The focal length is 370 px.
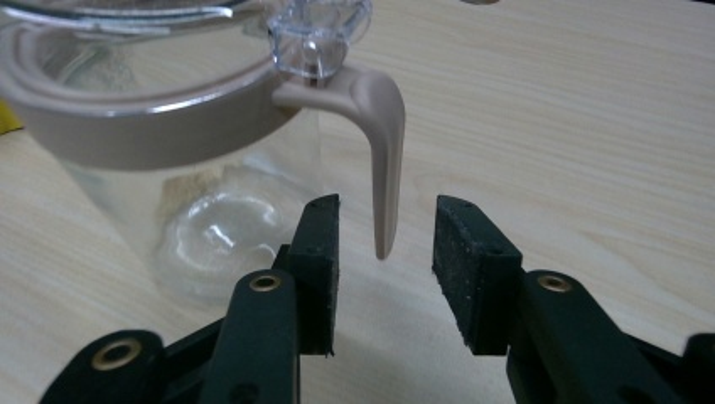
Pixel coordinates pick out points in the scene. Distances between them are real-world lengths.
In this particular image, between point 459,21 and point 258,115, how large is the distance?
0.936ft

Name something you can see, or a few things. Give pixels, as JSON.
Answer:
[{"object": "beige handle", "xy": [383, 159]}]

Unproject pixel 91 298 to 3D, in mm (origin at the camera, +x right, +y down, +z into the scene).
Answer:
(-106, 39, 146)

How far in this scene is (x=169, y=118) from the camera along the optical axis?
0.075 m

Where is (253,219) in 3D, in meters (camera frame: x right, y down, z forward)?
(-0.049, 0.008, 0.173)

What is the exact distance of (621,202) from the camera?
0.186 metres

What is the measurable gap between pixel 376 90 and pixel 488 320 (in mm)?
57

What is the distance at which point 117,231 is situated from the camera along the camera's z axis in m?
0.167

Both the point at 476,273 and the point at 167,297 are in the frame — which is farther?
the point at 167,297

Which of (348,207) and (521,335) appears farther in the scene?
(348,207)

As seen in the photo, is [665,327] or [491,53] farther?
[491,53]

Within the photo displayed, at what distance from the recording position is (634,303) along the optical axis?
15.0cm

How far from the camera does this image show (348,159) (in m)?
0.201

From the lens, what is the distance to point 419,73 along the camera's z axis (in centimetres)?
25.7

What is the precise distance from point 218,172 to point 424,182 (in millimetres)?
107

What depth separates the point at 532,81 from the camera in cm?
25.6

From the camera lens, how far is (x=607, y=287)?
0.155 metres

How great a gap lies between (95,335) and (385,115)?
0.137 meters
